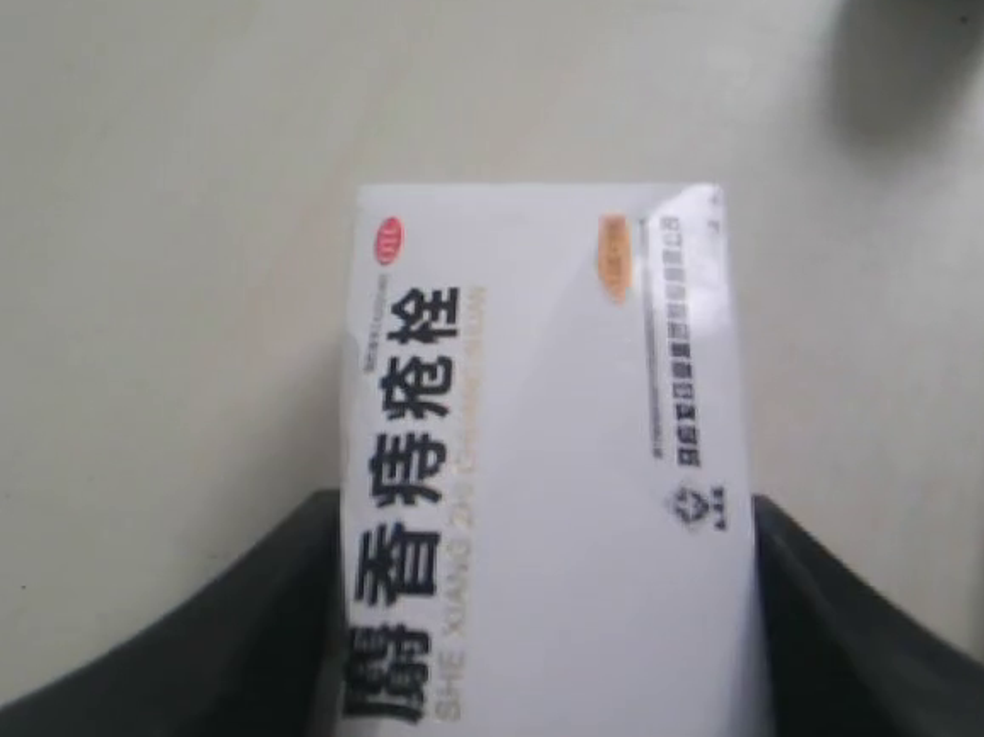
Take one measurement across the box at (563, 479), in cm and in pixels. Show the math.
True span ≈ 4.8 cm
Endpoints: (342, 479), (748, 479)
Span in the image = 748 − 342 = 406 px
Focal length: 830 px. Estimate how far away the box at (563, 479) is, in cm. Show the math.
Distance = focal length × true span / span in the image = 830 × 4.8 / 406 = 9.8 cm
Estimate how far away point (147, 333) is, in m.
0.17
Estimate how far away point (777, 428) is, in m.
0.14
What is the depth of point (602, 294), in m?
0.11
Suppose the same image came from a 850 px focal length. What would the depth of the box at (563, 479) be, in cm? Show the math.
Distance = focal length × true span / span in the image = 850 × 4.8 / 406 = 10.0 cm
